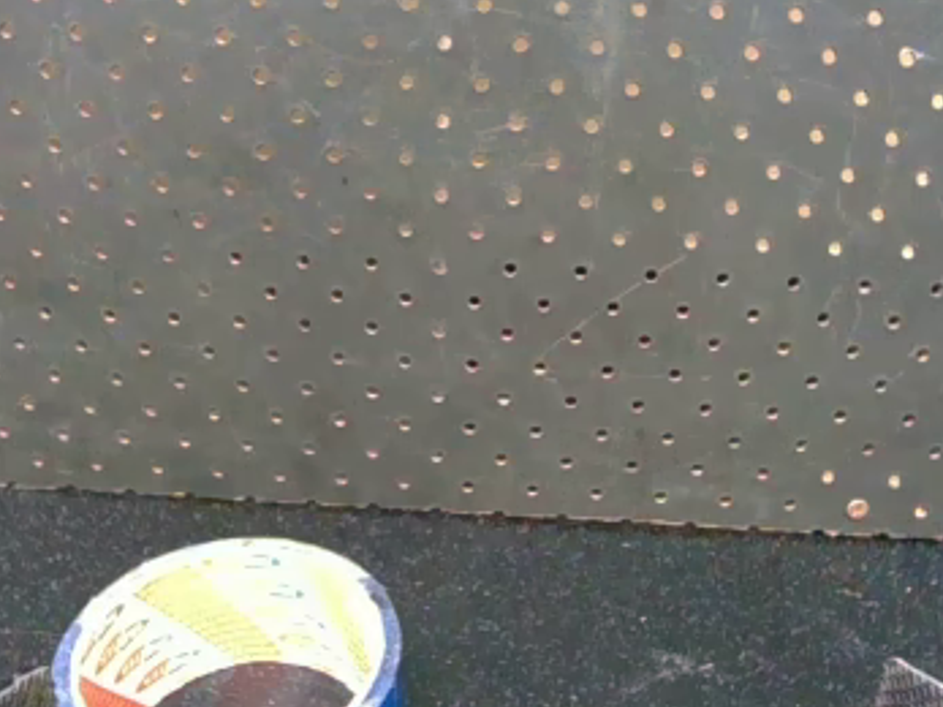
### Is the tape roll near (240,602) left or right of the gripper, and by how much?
Maybe 7.5 cm to the left.

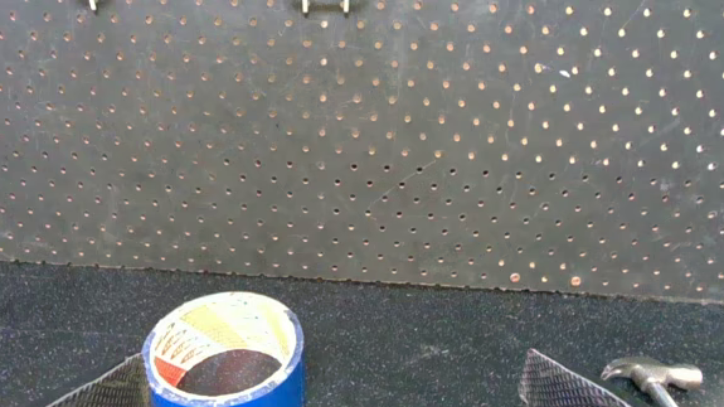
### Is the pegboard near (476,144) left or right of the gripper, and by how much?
Maybe 10.2 cm to the right.

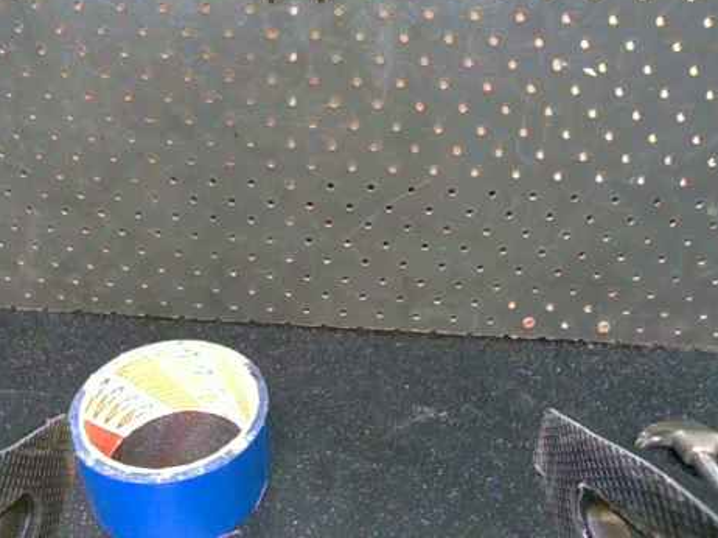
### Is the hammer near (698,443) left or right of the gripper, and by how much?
Maybe 20.5 cm to the right.

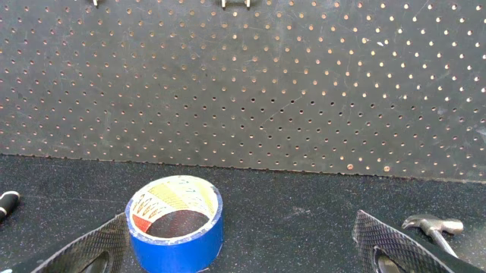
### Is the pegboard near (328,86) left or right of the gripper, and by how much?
Maybe 10.4 cm to the right.

